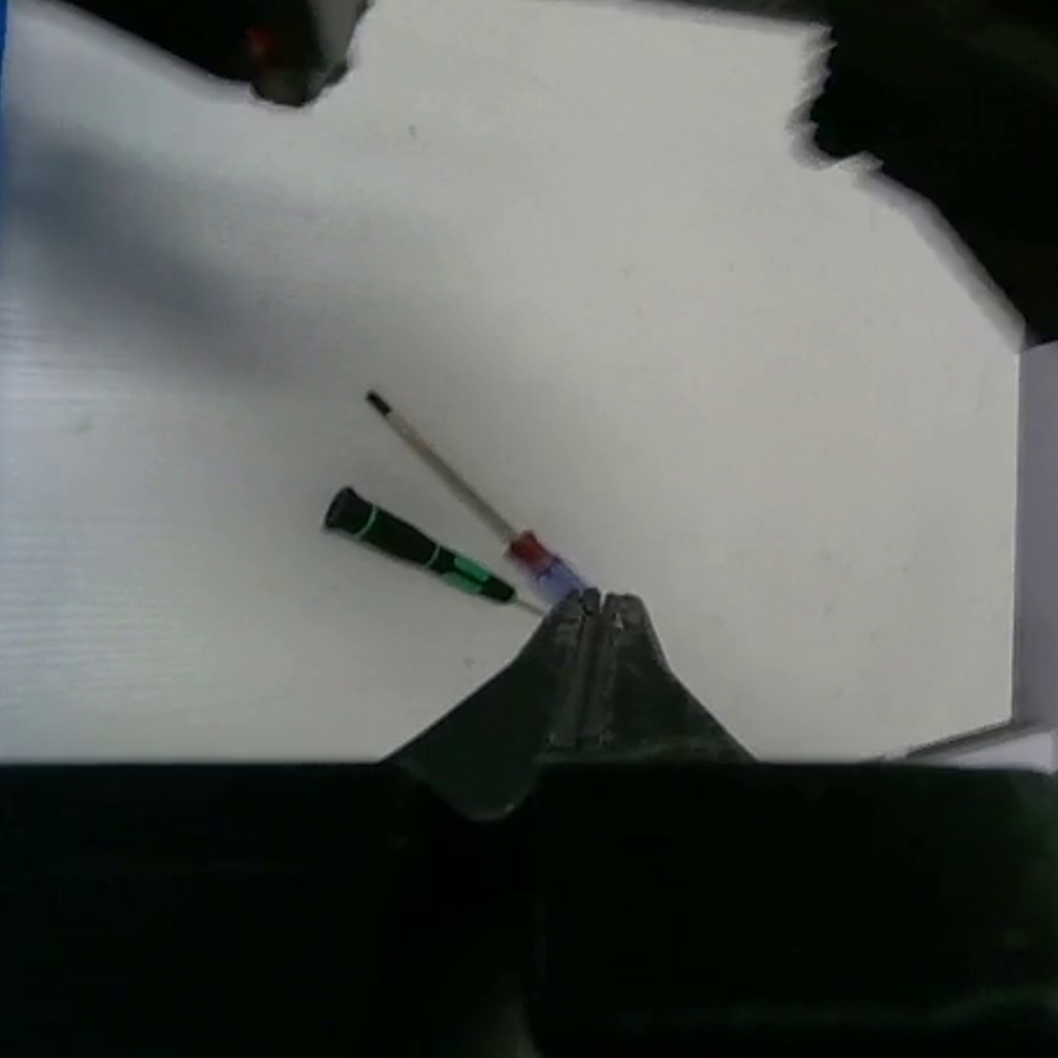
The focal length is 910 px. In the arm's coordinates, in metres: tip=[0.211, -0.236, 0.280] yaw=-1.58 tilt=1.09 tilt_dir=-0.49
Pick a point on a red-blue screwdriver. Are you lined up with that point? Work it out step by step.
Red-blue screwdriver: at (468, 491)
Where the gripper would land if it went straight down: (174, 561)
Error right in the picture ≈ 0.126 m
Error up in the picture ≈ 0.030 m
Picture right, in the arm's axes = (cos(yaw), sin(yaw)) = (cos(-1.58), sin(-1.58)) = (-0.009, -1.000)
Picture up, in the arm's axes = (-sin(yaw), cos(yaw)) = (1.000, -0.009)
Move = error right × picture right + error up × picture up = 0.126 × (-0.009, -1.000) + 0.030 × (1.000, -0.009) = (0.029, -0.126) m
New position = tip + move = (0.211, -0.236) + (0.029, -0.126) = (0.240, -0.362) m
Distance to move = √(0.029² + (-0.126)²) = 0.129 m
Lined up (within 0.02 m)? 0.129 ≥ 0.02, so no
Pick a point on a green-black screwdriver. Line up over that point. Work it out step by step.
Green-black screwdriver: at (410, 542)
Where the gripper would land if it went straight down: (174, 561)
Error right in the picture ≈ 0.092 m
Error up in the picture ≈ 0.007 m
Picture right, in the arm's axes = (cos(yaw), sin(yaw)) = (cos(-1.58), sin(-1.58)) = (-0.009, -1.000)
Picture up, in the arm's axes = (-sin(yaw), cos(yaw)) = (1.000, -0.009)
Move = error right × picture right + error up × picture up = 0.092 × (-0.009, -1.000) + 0.007 × (1.000, -0.009) = (0.006, -0.092) m
New position = tip + move = (0.211, -0.236) + (0.006, -0.092) = (0.217, -0.328) m
Distance to move = √(0.006² + (-0.092)²) = 0.092 m
Lined up before the move (within 0.02 m)? 0.092 ≥ 0.02, so no
